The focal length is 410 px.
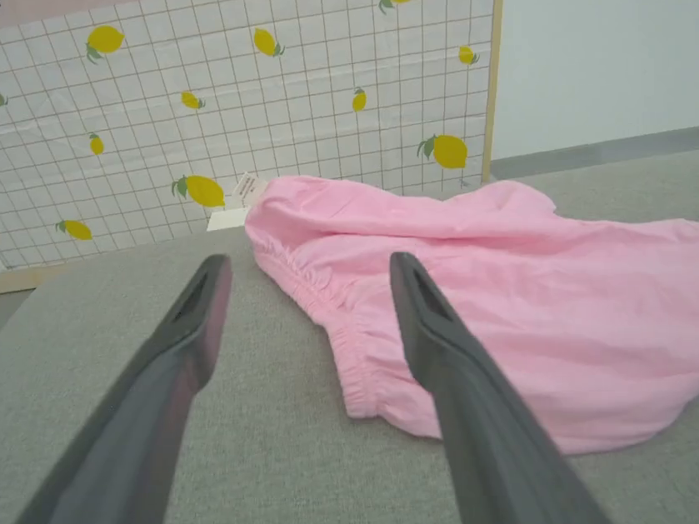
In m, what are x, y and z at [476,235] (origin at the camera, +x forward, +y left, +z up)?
(0.332, -0.098, 0.022)

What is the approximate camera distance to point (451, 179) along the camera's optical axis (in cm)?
103.4

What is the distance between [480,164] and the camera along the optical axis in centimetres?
102.4

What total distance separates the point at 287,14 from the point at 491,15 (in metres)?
0.415

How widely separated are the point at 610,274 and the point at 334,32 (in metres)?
0.718

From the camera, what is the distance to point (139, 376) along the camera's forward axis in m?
0.067

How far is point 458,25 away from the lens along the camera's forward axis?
32.78 inches

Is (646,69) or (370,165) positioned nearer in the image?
(370,165)

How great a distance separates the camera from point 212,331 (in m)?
0.087

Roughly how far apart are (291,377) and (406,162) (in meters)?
0.800

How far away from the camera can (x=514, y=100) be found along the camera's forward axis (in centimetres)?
113.6

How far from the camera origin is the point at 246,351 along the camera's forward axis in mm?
297

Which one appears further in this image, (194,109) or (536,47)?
(536,47)

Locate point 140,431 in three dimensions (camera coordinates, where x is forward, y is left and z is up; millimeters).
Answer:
(61, 32, -26)

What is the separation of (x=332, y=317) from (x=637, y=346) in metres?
0.170

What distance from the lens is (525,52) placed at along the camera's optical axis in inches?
42.05

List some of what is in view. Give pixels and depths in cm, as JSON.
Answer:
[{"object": "lemon-printed grid panel", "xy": [261, 77], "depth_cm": 81.6}]

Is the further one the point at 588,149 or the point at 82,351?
the point at 588,149
